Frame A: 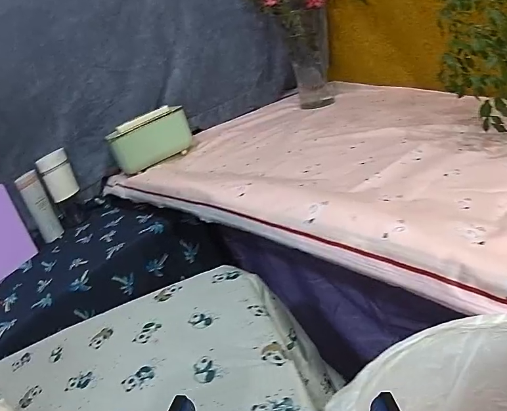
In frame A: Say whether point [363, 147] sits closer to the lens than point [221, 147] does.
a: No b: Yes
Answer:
b
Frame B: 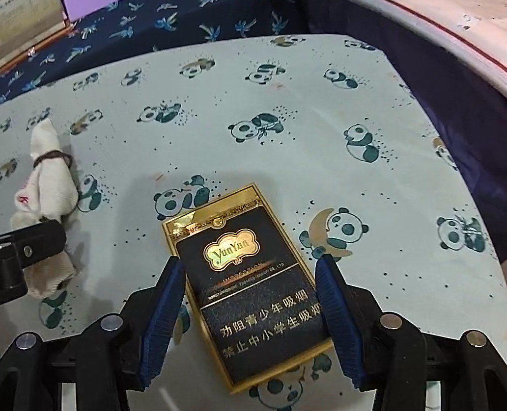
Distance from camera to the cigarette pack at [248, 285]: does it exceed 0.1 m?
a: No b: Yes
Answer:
b
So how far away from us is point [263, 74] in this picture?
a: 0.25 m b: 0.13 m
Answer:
a
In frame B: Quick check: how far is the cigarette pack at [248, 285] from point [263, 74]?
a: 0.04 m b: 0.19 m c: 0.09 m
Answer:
b
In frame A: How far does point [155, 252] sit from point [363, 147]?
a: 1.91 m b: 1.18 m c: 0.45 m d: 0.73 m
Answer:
c
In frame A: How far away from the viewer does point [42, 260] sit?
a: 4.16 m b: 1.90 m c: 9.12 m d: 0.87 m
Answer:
d
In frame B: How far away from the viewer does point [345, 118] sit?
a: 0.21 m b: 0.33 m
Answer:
a
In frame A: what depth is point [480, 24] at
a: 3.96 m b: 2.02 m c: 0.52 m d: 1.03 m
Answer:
c
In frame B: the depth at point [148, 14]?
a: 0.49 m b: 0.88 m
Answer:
a
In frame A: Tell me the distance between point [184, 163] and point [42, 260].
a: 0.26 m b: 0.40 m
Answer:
b
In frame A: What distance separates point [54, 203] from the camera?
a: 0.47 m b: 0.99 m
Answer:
b
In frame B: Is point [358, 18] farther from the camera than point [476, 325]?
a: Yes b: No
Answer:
a
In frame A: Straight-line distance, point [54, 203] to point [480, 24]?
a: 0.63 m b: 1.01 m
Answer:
b
